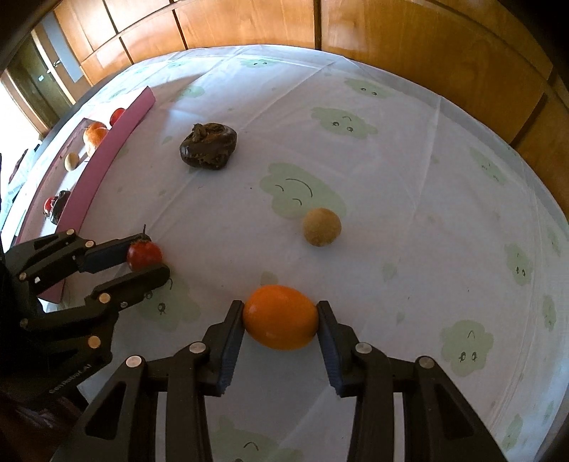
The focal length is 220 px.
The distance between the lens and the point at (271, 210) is 151 millimeters.
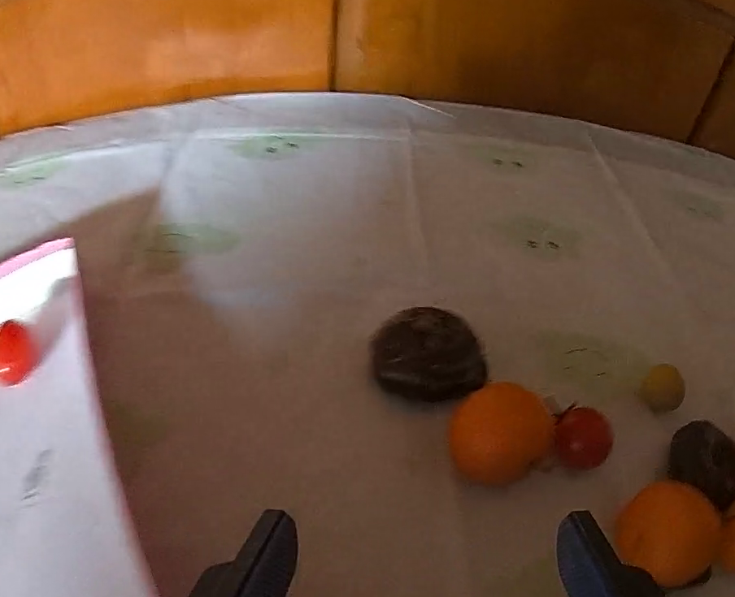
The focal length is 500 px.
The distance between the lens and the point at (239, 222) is 283 millimeters.
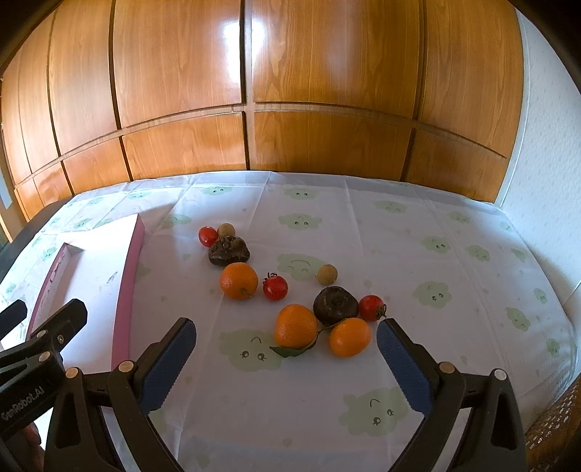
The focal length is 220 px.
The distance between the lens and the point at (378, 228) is 326 millimeters.
